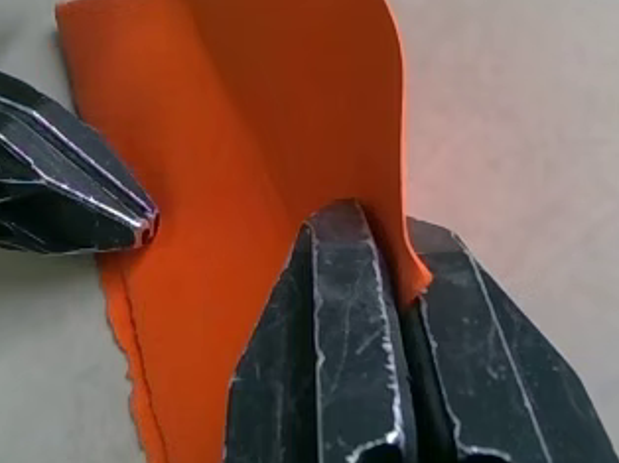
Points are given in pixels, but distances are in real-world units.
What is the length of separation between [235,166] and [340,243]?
2.25 inches

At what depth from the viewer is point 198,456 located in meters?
0.117

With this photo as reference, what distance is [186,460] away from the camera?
0.387 ft

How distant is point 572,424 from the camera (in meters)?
0.064

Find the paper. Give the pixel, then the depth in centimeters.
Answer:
(221,103), 14.3 centimeters

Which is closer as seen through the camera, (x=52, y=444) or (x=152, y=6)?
(x=52, y=444)

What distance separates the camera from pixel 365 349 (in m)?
0.068

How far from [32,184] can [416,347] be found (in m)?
0.079

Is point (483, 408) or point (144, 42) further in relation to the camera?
point (144, 42)

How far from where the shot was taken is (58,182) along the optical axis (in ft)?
0.417

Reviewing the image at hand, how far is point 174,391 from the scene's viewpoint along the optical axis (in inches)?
4.85

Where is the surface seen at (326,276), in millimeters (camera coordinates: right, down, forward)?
(2, 4, 77)

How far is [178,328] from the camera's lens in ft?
0.417

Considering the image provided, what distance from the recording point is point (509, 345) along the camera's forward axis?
0.070 metres

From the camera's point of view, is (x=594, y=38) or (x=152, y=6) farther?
(x=152, y=6)

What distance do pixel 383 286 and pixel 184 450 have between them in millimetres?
57

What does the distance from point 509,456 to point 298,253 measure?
3.1 cm

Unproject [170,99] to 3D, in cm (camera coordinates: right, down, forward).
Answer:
(-2.7, -2.6, 14.8)
